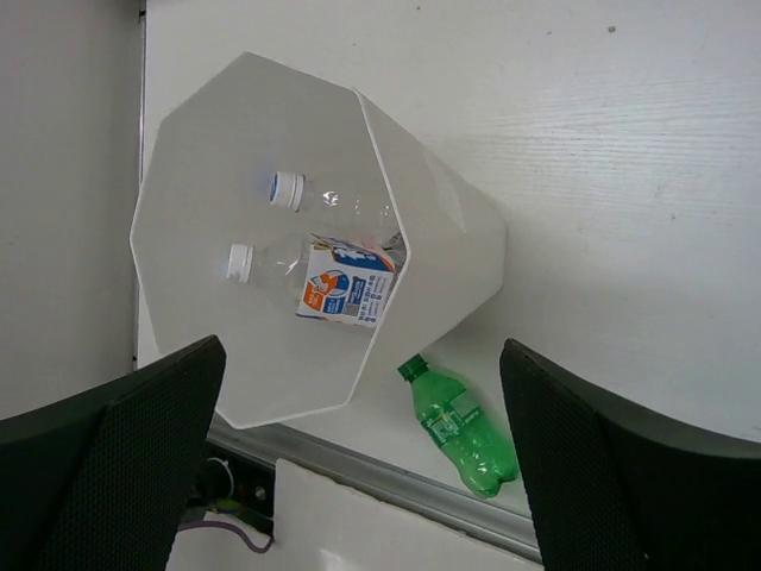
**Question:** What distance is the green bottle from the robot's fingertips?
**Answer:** 34.2 cm

